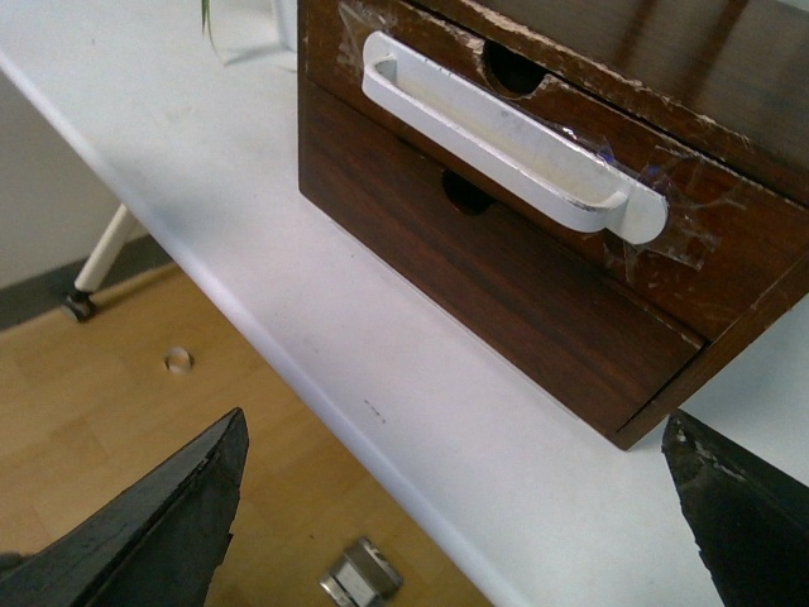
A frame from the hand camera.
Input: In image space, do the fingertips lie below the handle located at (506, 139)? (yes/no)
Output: Yes
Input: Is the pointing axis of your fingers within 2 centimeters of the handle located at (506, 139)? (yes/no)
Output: No
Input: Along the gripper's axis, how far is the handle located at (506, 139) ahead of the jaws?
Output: ~20.5 centimeters
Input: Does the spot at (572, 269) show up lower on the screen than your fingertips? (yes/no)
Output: No
